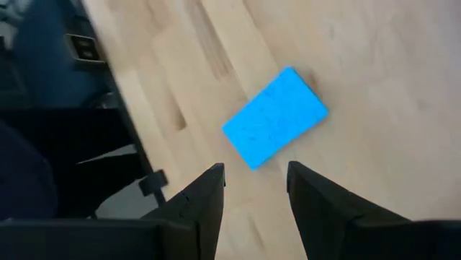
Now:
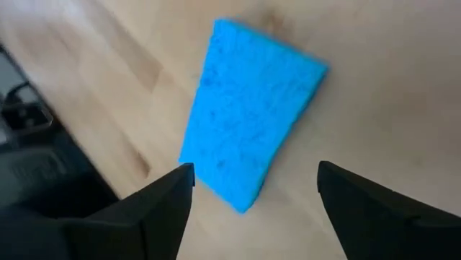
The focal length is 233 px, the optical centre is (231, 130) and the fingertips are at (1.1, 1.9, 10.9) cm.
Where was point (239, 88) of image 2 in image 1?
[282, 106]
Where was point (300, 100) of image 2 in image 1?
[310, 123]
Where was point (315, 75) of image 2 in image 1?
[321, 113]
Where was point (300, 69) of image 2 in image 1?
[315, 108]
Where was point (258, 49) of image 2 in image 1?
[301, 91]
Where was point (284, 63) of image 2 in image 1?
[309, 102]
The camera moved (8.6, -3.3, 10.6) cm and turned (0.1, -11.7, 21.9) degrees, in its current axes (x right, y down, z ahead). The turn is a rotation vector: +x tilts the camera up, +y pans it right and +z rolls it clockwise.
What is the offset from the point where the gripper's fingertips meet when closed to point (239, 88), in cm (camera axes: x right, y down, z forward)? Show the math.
In image 1: (282, 106)
Lens distortion: small
Corrected for the turn = (282, 106) rotated by (-0.1, 11.7, -21.9) degrees = (320, 77)
Parallax in x = 320 - 239 = 81 px
Pixels from centre = 320 - 231 = 89 px
Depth = (focal length * move right - pixels from centre * move ahead) / parallax = (233 * 8.6 - 89 * 10.6) / 81 = (2003.8 - 943.4) / 81 = 1060.4 / 81 = 13.1 cm
Right of the camera = (x - centre x) * depth / focal length = (239 - 231) * 13.1 / 233 = 0.4 cm
Down from the camera = (y - centre y) * depth / focal length = (88 - 130) * 13.1 / 233 = -2.4 cm
Offset = (right, down, depth) - fingertips = (0.4, -2.4, 13.1) - (1.1, 1.9, 10.9) = (-0.7, -4.3, 2.2) cm
Would the fingertips close on that exact spot? no
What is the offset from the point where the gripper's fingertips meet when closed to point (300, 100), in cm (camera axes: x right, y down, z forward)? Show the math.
In image 1: (310, 123)
Lens distortion: small
Corrected for the turn = (310, 123) rotated by (-0.1, 11.7, -21.9) degrees = (357, 81)
Parallax in x = 357 - 300 = 57 px
Pixels from centre = 357 - 231 = 126 px
Depth = (focal length * move right - pixels from centre * move ahead) / parallax = (233 * 8.6 - 126 * 10.6) / 57 = (2003.8 - 1335.6) / 57 = 668.2 / 57 = 11.7 cm
Right of the camera = (x - centre x) * depth / focal length = (300 - 231) * 11.7 / 233 = 3.5 cm
Down from the camera = (y - centre y) * depth / focal length = (100 - 130) * 11.7 / 233 = -1.5 cm
Offset = (right, down, depth) - fingertips = (3.5, -1.5, 11.7) - (1.1, 1.9, 10.9) = (2.4, -3.4, 0.8) cm
Would the fingertips close on that exact spot? no
